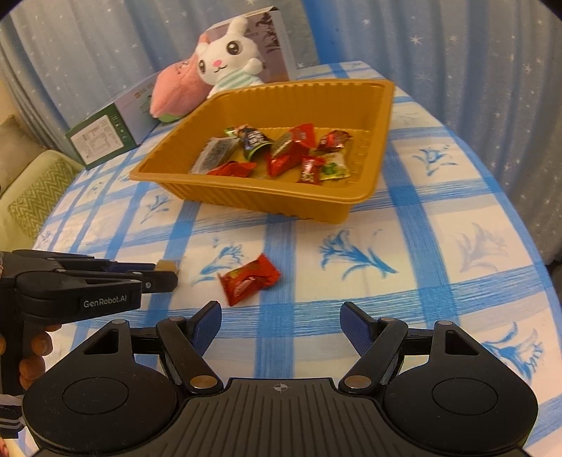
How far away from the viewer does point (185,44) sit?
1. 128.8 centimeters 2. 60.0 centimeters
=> 2.
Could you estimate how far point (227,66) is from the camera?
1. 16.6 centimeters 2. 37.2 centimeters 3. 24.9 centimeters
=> 2.
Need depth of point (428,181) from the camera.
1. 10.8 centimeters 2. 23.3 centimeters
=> 2.
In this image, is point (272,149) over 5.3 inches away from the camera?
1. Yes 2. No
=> 1.
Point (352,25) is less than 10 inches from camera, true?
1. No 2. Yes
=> 1.
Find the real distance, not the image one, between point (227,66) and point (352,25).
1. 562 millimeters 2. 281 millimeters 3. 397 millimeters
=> 3.
